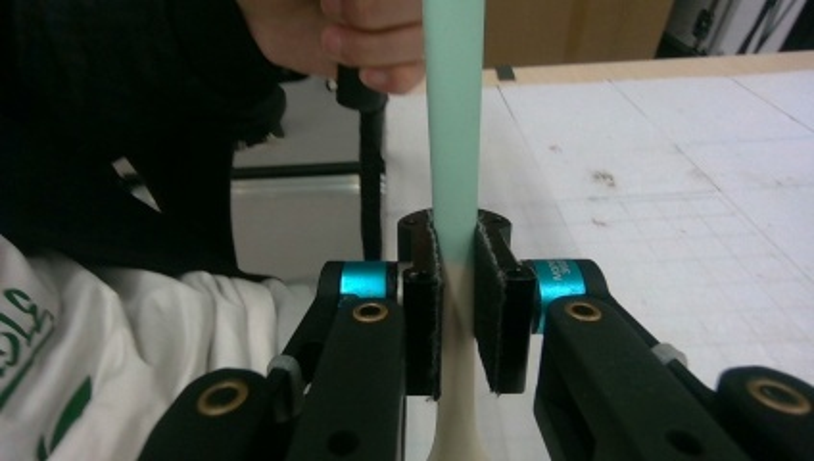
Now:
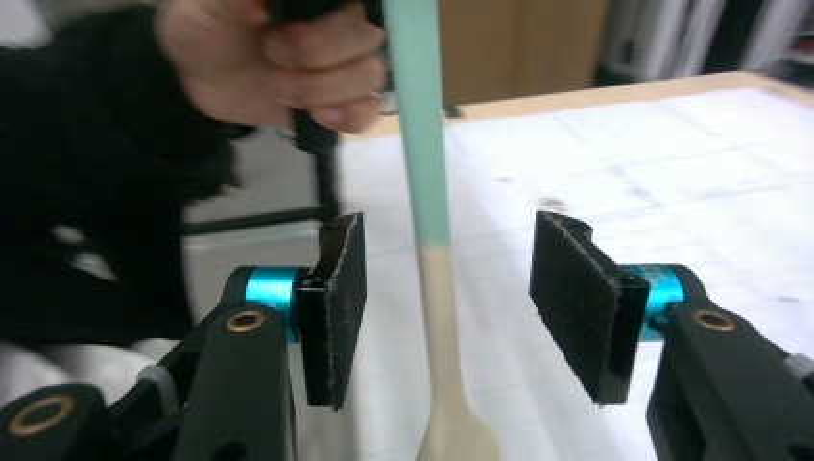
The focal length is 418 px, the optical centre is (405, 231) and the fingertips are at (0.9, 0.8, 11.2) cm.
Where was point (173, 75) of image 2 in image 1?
[241, 14]
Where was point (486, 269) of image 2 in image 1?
[526, 238]
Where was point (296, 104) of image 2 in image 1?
[344, 61]
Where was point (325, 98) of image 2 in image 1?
[372, 60]
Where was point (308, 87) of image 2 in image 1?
[357, 46]
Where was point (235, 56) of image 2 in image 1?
[294, 3]
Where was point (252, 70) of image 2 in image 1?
[309, 16]
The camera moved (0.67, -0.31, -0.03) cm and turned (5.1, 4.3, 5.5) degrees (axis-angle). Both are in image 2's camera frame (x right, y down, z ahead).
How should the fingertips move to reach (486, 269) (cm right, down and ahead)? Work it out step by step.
Match in image 1: (526, 238)
Lens distortion: small
Without the rotation = (526, 238) rotated by (-5.1, -4.3, -5.5) degrees = (495, 265)
Shift in x = 495 − 486 = 9 px, too small to triangulate
Depth by eye ≈ 28.3 cm
Right of the camera = (x − centre x) × depth / focal length = (486 − 405) × 28.3 / 418 = 5.5 cm
Down from the camera = (y − centre y) × depth / focal length = (269 − 231) × 28.3 / 418 = 2.6 cm
From the fingertips = (right, down, depth) − fingertips = (5.5, 2.6, 28.3) − (0.9, 0.8, 11.2) = (4.6, 1.8, 17.1) cm
Between the fingers? no
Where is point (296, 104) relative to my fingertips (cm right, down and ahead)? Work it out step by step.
Match in image 1: (344, 61)
Lens distortion: small
Without the rotation = (344, 61) rotated by (-5.1, -4.3, -5.5) degrees = (300, 109)
Shift in y = 109 − 104 = 5 px, too small to triangulate
Depth by eye ≈ 20.1 cm
Right of the camera = (x − centre x) × depth / focal length = (296 − 405) × 20.1 / 418 = -5.2 cm
Down from the camera = (y − centre y) × depth / focal length = (104 − 231) × 20.1 / 418 = -6.1 cm
From the fingertips = (right, down, depth) − fingertips = (-5.2, -6.1, 20.1) − (0.9, 0.8, 11.2) = (-6.1, -6.9, 8.9) cm
Between the fingers? no
